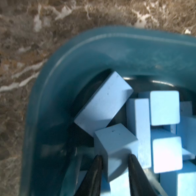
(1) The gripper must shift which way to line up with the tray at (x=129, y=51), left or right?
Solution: Right.
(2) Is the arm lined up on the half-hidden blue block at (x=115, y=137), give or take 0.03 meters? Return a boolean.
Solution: True
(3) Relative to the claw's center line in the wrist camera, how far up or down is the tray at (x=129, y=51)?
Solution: 0.078 meters up.
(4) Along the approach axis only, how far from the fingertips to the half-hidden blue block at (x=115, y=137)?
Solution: 0.010 meters.
